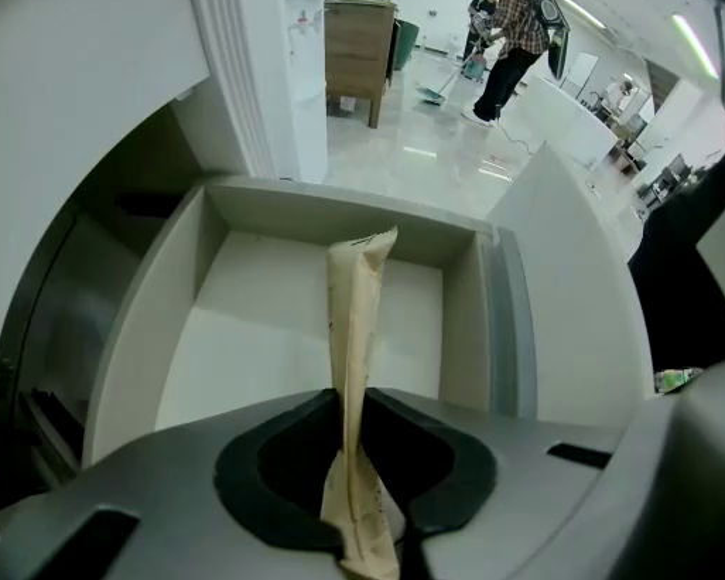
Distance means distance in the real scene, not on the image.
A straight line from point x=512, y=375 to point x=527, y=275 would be 2.4 in long.
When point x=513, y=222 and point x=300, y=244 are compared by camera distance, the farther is point x=300, y=244.
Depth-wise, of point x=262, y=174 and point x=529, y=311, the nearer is point x=529, y=311.
